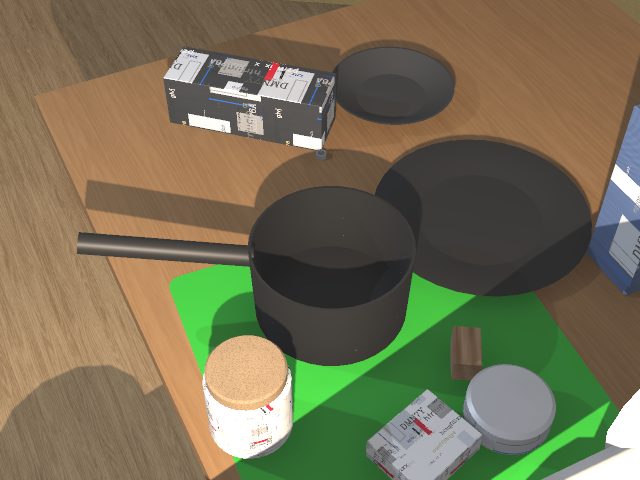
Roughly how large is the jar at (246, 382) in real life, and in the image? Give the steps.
True size: about 11.7 cm
Endpoints: (245, 335), (250, 458)
Size in pixels = sqrt((250 - 245)^2 + (458 - 335)^2) = 123 px
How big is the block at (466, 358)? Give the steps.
True size: about 5.3 cm
Endpoints: (466, 327), (466, 379)
Size in pixels = 379 - 327 = 52 px
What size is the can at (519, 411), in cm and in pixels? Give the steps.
True size: about 8.4 cm
Endpoints: (465, 396), (552, 421)
Size in pixels = sqrt((552 - 465)^2 + (421 - 396)^2) = 91 px
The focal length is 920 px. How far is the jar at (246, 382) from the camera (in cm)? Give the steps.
Depth = focal length * true size / size in pixels = 920 * 11.7 / 123 = 87.5 cm
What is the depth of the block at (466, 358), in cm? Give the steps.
Depth = focal length * true size / size in pixels = 920 * 5.3 / 52 = 93.8 cm
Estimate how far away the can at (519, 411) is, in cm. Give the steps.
Depth = focal length * true size / size in pixels = 920 * 8.4 / 91 = 84.9 cm
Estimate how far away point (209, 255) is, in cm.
91.6
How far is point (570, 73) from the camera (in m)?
1.274
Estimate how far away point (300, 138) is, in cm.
115.7
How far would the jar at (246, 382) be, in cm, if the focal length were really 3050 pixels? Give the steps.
Depth = focal length * true size / size in pixels = 3050 * 11.7 / 123 = 290.1 cm
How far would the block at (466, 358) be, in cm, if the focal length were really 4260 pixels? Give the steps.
Depth = focal length * true size / size in pixels = 4260 * 5.3 / 52 = 434.2 cm
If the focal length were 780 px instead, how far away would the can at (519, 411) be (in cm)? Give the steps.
Depth = focal length * true size / size in pixels = 780 * 8.4 / 91 = 72.0 cm
